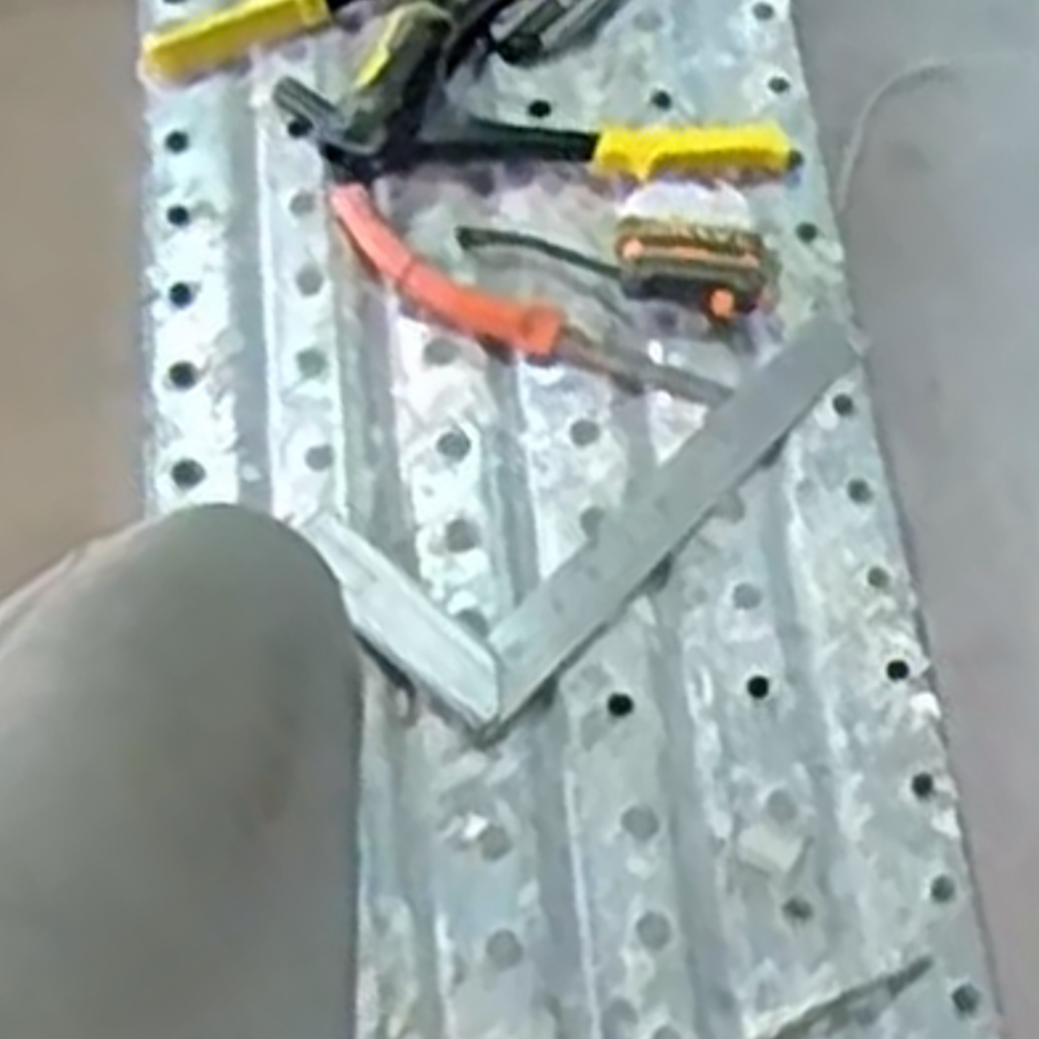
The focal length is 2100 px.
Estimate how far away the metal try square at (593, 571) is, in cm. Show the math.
Endpoints: (332, 572), (857, 358)
Real span ≈ 29.3 cm
Span in the image = √((857 - 332)² + (572 - 358)²) = 567 px
Distance = focal length · real span / span in the image = 2100 · 29.3 / 567 = 108.5 cm
